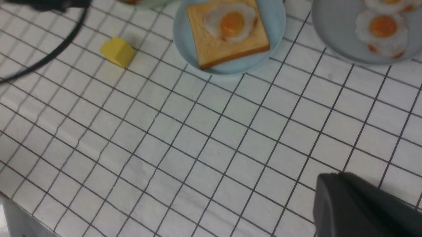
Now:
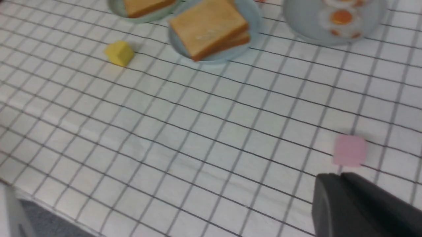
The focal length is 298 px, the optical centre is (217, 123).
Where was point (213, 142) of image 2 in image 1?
[222, 176]
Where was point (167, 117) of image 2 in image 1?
[173, 139]
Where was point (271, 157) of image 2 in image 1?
[286, 204]
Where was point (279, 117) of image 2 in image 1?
[298, 154]
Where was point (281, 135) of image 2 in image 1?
[298, 178]
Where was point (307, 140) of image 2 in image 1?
hidden
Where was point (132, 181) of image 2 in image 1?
[134, 212]
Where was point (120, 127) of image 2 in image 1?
[121, 146]
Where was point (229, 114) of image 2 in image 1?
[241, 144]
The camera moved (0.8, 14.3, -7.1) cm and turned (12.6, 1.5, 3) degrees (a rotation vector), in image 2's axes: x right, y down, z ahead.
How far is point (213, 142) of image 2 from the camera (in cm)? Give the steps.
Same point in image 1: (222, 176)
Lens distortion: small
Corrected for the turn = (222, 176) rotated by (-12.6, -1.5, -3) degrees = (219, 247)
Parallax in y = 247 − 142 = 105 px
Pixels from centre = 247 − 123 = 124 px
Depth = (focal length × move down − pixels from centre × move ahead) ÷ parallax = (298 × 14.3 − 124 × (-7.1)) ÷ 105 = (4261.4 − (-880.4)) ÷ 105 = 5141.8 ÷ 105 = 49.0 cm
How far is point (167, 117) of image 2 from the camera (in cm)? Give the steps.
Same point in image 1: (173, 139)
Lens distortion: small
Corrected for the turn = (173, 139) rotated by (-12.6, -1.5, -3) degrees = (166, 209)
Parallax in y = 209 − 117 = 92 px
Pixels from centre = 209 − 123 = 86 px
Depth = (focal length × move down − pixels from centre × move ahead) ÷ parallax = (298 × 14.3 − 86 × (-7.1)) ÷ 92 = (4261.4 − (-610.6)) ÷ 92 = 4872 ÷ 92 = 53.0 cm
